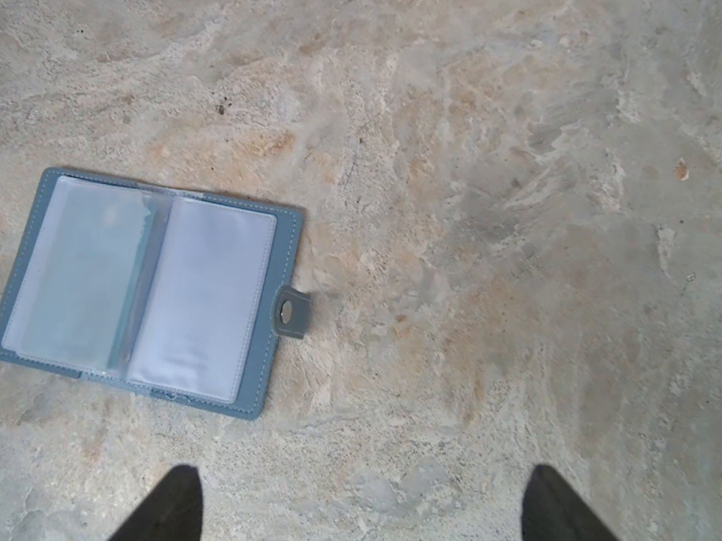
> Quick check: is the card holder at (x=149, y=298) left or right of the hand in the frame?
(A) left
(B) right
(A)
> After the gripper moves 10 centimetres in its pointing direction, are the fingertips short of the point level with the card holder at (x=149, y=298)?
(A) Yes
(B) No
(A)
